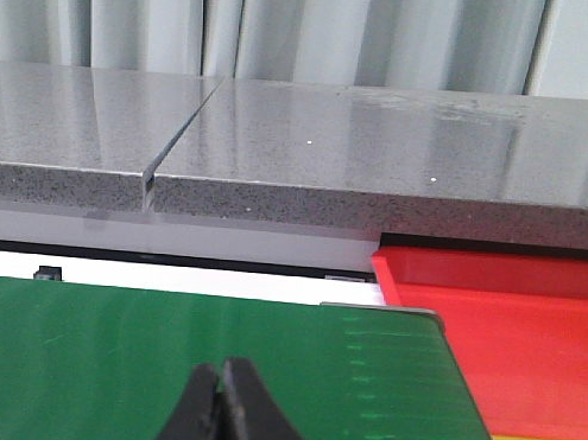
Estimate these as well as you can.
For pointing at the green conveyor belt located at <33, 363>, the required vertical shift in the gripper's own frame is down.
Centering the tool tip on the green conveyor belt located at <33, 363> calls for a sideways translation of 4.0 inches to the left.
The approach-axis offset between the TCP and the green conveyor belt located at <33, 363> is 6.9 inches.
